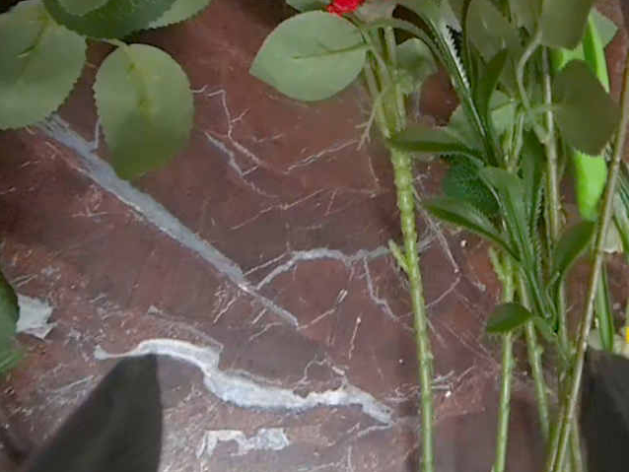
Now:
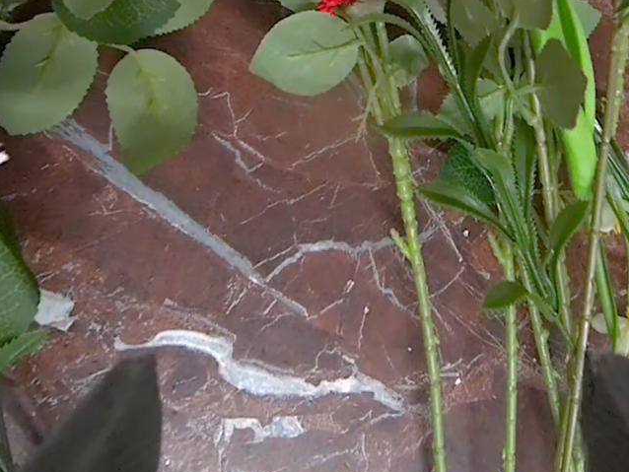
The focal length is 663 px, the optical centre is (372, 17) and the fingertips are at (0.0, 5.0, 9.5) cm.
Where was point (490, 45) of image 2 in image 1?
[507, 59]
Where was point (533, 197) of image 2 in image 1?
[539, 215]
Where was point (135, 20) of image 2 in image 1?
[129, 12]
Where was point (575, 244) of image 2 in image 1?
[579, 265]
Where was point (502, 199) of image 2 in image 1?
[508, 216]
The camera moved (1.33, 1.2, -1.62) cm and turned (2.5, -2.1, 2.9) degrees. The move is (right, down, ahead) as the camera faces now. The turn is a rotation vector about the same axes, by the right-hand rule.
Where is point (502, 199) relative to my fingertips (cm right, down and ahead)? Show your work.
Same point in image 1: (508, 216)
Lens distortion: small
With the camera's turn undone = (508, 216) rotated by (-2.5, 2.1, -2.9) degrees = (547, 242)
Shift in x = 547 - 502 = 45 px
Pixels from centre = 547 - 372 = 175 px
Depth = (focal length * move right - pixels from centre * move ahead) / shift = (663 * 1.33 - 175 * (-1.62)) / 45 = (881.79 - (-283.5)) / 45 = 1165.29 / 45 = 25.9 cm
Right of the camera ~ 5.1 cm
Down from the camera ~ 6.7 cm
From the fingertips = (right, down, depth) - fingertips = (5.1, 6.7, 25.9) - (0.0, 5.0, 9.5) = (5.1, 1.7, 16.4) cm
If I closed now, would that point be between the fingertips? no
